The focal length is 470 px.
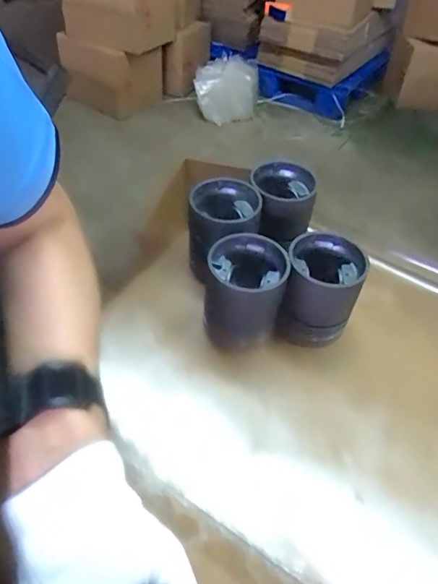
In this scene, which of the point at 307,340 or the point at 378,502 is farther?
the point at 307,340

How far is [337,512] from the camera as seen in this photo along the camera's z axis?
17.91 inches

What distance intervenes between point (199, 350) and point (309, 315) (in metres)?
0.139

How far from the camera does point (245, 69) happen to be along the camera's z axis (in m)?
2.697

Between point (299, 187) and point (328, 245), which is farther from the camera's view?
point (299, 187)

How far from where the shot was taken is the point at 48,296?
1.137 ft

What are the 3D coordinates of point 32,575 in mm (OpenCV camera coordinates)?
(-101, 154, 254)

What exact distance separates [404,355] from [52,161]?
48.1cm

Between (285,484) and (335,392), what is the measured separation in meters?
0.130

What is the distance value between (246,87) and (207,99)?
0.224 meters

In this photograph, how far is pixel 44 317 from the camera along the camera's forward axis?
0.340 metres

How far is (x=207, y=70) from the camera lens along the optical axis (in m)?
2.704

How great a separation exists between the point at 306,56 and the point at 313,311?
98.70 inches

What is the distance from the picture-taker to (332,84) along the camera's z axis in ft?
8.444

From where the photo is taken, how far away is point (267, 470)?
0.483 m

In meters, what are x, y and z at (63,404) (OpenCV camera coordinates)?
(-0.102, 0.074, 0.308)

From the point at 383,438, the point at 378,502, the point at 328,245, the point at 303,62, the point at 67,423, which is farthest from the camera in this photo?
the point at 303,62

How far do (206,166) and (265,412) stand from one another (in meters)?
1.508

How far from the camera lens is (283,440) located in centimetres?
50.3

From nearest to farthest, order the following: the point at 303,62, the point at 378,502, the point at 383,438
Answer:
the point at 378,502 < the point at 383,438 < the point at 303,62

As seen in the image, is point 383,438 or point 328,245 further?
point 328,245

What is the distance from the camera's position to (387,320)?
63.6cm

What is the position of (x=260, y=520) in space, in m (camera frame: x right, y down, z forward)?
(0.040, 0.220, 0.451)
